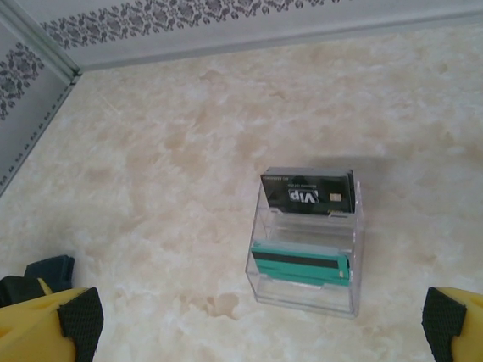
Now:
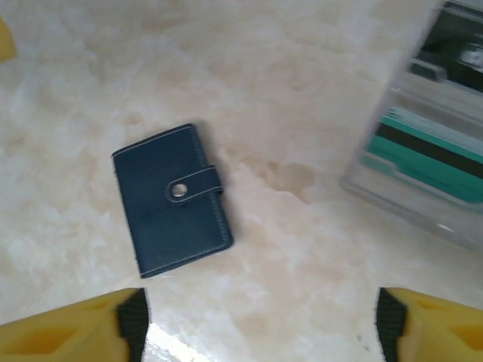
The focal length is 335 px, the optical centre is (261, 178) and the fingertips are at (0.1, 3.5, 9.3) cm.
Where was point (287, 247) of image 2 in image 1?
[228, 357]
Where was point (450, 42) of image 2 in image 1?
[278, 192]
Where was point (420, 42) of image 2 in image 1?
[264, 197]
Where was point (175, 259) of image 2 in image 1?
out of view
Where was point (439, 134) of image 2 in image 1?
[284, 248]
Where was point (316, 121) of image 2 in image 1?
[234, 259]
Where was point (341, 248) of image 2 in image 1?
[265, 347]
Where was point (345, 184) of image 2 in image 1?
[257, 298]
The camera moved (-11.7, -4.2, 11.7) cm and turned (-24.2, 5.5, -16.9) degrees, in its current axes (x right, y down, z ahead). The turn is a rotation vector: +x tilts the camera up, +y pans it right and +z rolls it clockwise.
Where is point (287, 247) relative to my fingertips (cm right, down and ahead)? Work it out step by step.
Match in image 1: (228, 357)
Lens distortion: small
Without the rotation = (228, 357) rotated by (24.2, -5.5, 16.9) degrees = (174, 185)
Shift in x = 174 - 287 = -113 px
Pixels from centre = 174 - 261 = -87 px
Depth = (focal length · move right - pixels from centre · move ahead) / shift = (335 · (-11.7) - (-87) · 11.7) / (-113) = (-3919.5 - (-1017.9)) / (-113) = -2901.6 / (-113) = 25.7 cm
Right of the camera = (x - centre x) · depth / focal length = (287 - 261) · 25.7 / 335 = 2.0 cm
Down from the camera = (y - centre y) · depth / focal length = (247 - 178) · 25.7 / 335 = 5.3 cm
From the fingertips = (right, down, depth) - fingertips = (2.0, 5.3, 25.7) - (0.1, 3.5, 9.3) = (1.9, 1.8, 16.4) cm
If I closed now, would that point be between the fingertips? no
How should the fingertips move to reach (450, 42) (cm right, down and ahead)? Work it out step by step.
Match in image 1: (278, 192)
Lens distortion: small
Without the rotation = (278, 192) rotated by (24.2, -5.5, 16.9) degrees = (263, 46)
Shift in x = 263 - 450 = -187 px
Pixels from centre = 263 - 261 = 2 px
Depth = (focal length · move right - pixels from centre · move ahead) / shift = (335 · (-11.7) - 2 · 11.7) / (-187) = (-3919.5 - 23.4) / (-187) = -3942.9 / (-187) = 21.1 cm
Right of the camera ≈ 12.1 cm
Down from the camera ≈ -8.7 cm
From the fingertips = (right, down, depth) - fingertips = (12.1, -8.7, 21.1) - (0.1, 3.5, 9.3) = (12.0, -12.2, 11.8) cm
If I closed now, would that point be between the fingertips? no
